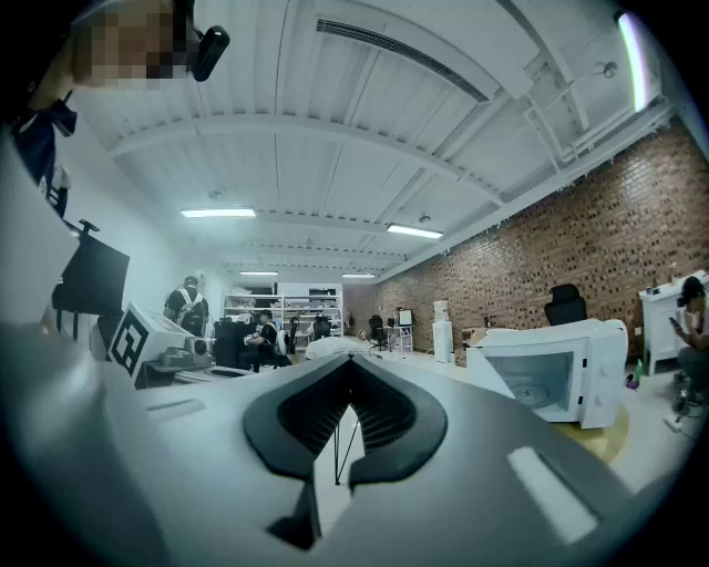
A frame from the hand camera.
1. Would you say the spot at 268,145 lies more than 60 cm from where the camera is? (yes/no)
yes
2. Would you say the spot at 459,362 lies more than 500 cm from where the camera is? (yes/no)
no
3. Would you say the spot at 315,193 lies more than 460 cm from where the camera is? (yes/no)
no
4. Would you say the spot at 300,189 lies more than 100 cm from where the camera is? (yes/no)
yes
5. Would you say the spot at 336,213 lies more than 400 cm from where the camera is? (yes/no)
no
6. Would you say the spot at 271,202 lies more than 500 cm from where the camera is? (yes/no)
no
